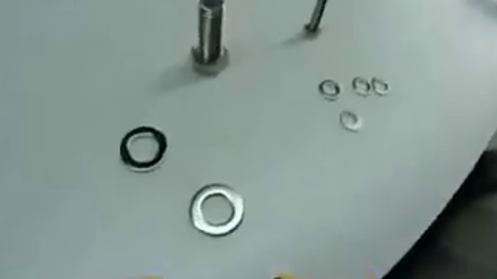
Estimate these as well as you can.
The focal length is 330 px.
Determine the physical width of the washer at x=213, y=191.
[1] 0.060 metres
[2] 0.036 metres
[2]
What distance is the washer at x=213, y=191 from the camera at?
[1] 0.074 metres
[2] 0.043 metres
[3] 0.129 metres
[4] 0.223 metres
[4]
